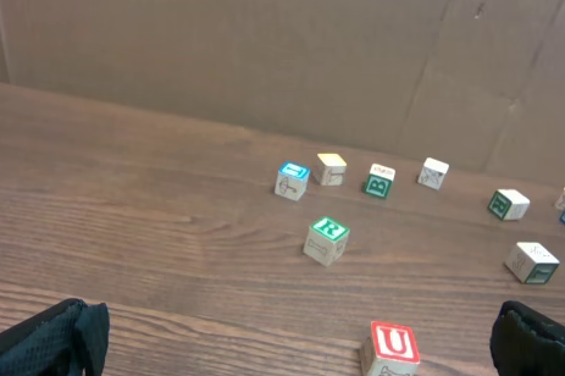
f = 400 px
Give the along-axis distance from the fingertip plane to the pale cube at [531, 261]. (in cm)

Around 24.7 cm

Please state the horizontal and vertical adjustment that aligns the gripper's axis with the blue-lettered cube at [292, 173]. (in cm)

Right: 0.9 cm; down: 11.6 cm

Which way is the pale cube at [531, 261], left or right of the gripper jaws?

Right

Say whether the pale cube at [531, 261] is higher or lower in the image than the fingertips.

Higher

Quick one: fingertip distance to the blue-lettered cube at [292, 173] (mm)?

Around 358 mm

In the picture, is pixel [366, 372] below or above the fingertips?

Below

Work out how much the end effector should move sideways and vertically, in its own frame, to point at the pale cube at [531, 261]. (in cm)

Right: 24.6 cm; down: 17.0 cm

